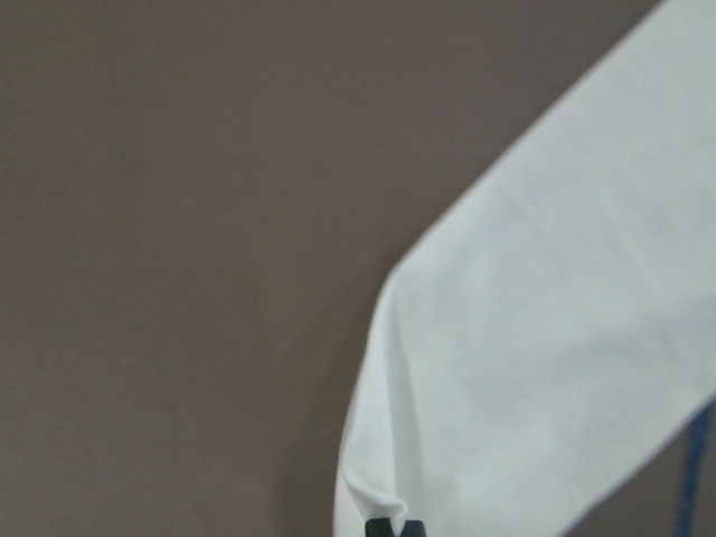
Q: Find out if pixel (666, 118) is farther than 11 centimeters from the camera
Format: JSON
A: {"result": true}
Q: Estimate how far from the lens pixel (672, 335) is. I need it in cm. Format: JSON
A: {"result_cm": 20}
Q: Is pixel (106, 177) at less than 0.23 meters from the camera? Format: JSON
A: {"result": true}
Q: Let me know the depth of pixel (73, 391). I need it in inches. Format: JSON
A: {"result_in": 6}
